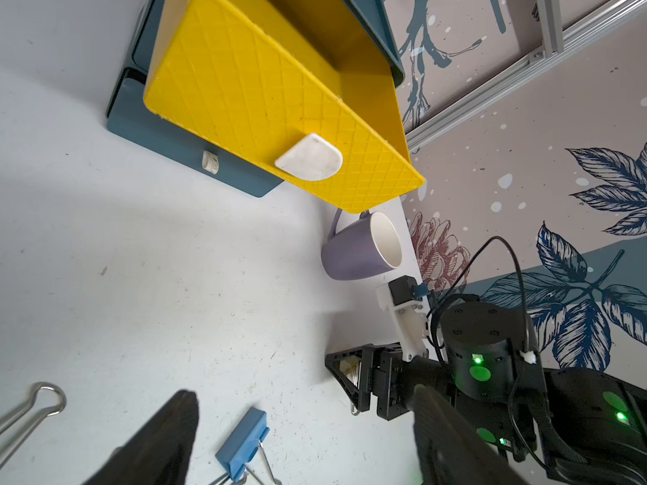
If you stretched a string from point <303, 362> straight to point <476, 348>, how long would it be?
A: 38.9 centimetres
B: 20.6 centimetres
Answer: B
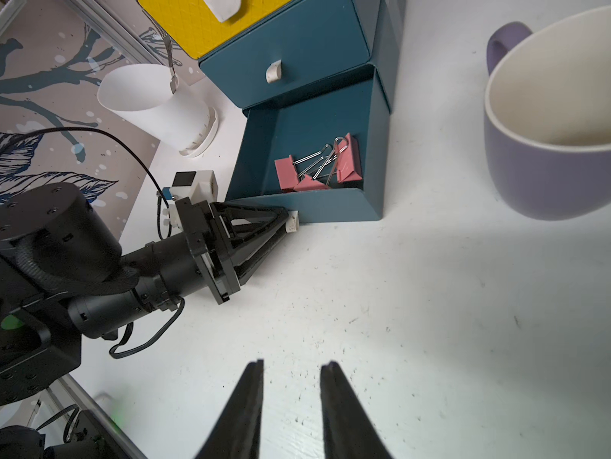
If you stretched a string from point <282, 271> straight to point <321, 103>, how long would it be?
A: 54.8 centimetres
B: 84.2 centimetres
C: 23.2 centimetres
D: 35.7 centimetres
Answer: C
